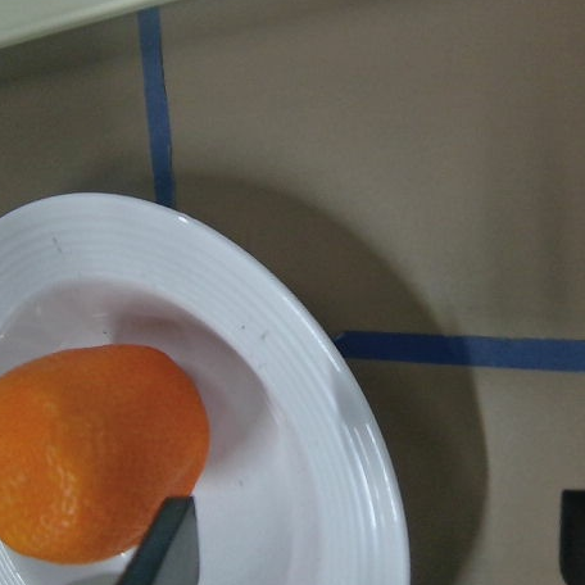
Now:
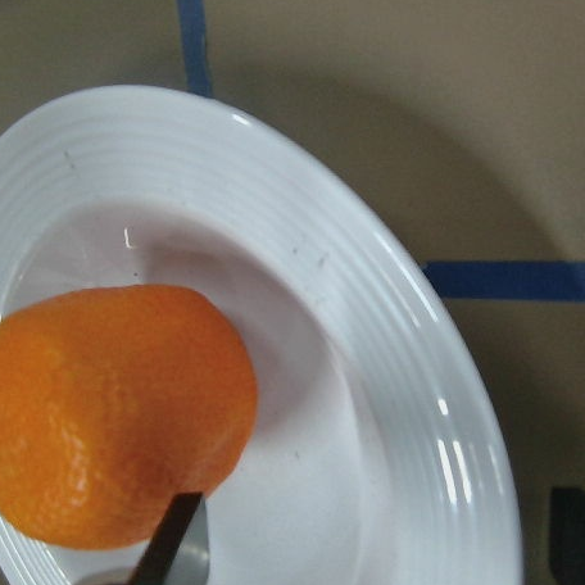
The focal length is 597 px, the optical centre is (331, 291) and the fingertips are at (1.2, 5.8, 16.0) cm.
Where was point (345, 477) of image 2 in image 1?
[281, 501]
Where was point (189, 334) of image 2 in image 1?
[157, 387]
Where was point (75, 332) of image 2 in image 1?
[67, 389]
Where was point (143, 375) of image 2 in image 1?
[122, 422]
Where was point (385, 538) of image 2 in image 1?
[312, 549]
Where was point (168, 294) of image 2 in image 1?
[139, 354]
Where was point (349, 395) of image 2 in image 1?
[284, 436]
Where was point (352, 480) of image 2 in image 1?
[286, 503]
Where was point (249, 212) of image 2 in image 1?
[207, 296]
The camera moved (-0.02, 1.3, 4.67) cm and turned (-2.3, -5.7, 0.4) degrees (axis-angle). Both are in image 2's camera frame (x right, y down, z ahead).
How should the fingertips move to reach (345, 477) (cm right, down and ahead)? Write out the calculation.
In image 1: (281, 501)
Lens distortion: small
Corrected for the turn = (281, 501) rotated by (2.3, 5.7, -0.4) degrees = (342, 474)
Disparity in x = 342 - 345 = -3 px, too small to triangulate
Depth by eye: about 17.7 cm
Right of the camera = (x - centre x) * depth / focal length = (345 - 331) * 17.7 / 597 = 0.4 cm
Down from the camera = (y - centre y) * depth / focal length = (477 - 291) * 17.7 / 597 = 5.5 cm
Offset = (right, down, depth) - fingertips = (0.4, 5.5, 17.7) - (1.2, 5.8, 16.0) = (-0.8, -0.3, 1.7) cm
Between the fingers? no
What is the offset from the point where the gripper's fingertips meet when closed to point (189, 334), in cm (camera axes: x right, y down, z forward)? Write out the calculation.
In image 1: (157, 387)
Lens distortion: small
Corrected for the turn = (157, 387) rotated by (2.3, 5.7, -0.4) degrees = (221, 362)
Disparity in x = 221 - 189 = 32 px
Pixels from centre = 221 - 331 = -110 px
Depth = (focal length * move right - pixels from centre * move ahead) / disparity = (597 * (-0.02) - (-110) * 4.67) / 32 = (-11.94 - (-513.7)) / 32 = 501.76 / 32 = 15.7 cm
Right of the camera = (x - centre x) * depth / focal length = (189 - 331) * 15.7 / 597 = -3.7 cm
Down from the camera = (y - centre y) * depth / focal length = (334 - 291) * 15.7 / 597 = 1.1 cm
Offset = (right, down, depth) - fingertips = (-3.7, 1.1, 15.7) - (1.2, 5.8, 16.0) = (-4.9, -4.7, -0.3) cm
Between the fingers? no
